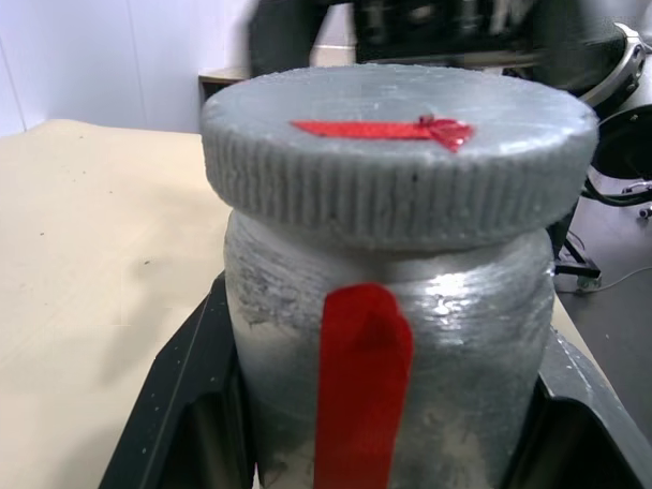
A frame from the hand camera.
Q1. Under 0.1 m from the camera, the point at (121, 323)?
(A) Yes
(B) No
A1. B

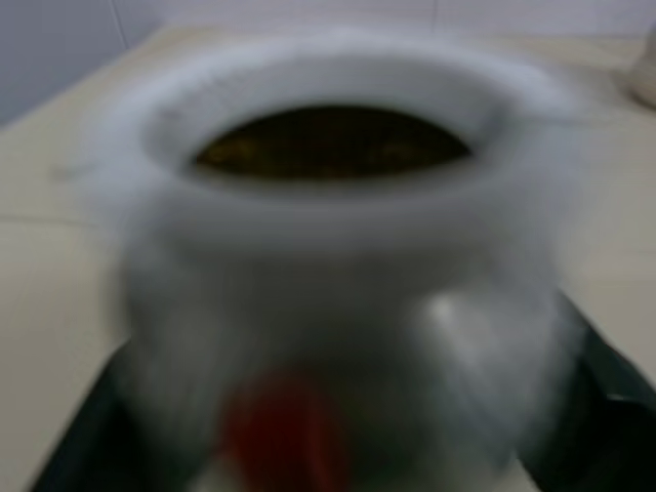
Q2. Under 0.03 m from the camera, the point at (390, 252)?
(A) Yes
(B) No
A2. B

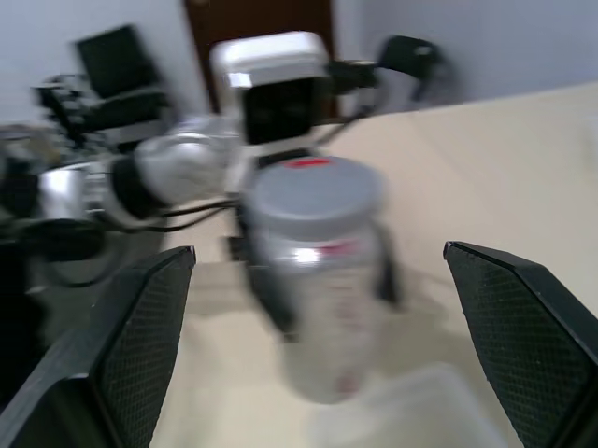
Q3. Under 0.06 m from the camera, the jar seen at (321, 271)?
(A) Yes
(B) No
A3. B

